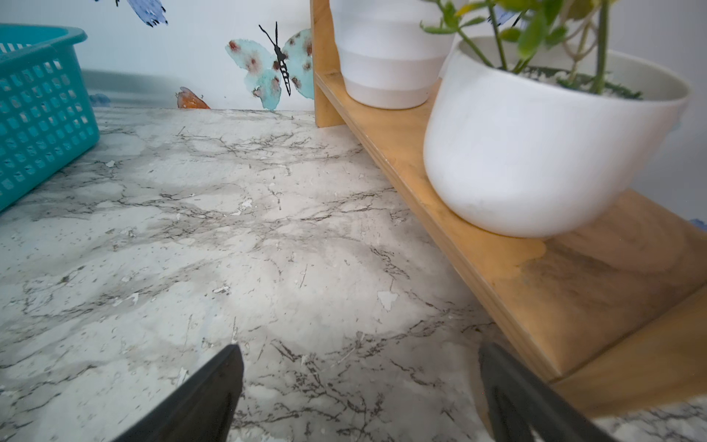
(1) Test item: indicate whether the white pot at pixel x=535, y=153 is located left or right of the gripper. Answer in JSON.
Solution: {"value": "right"}
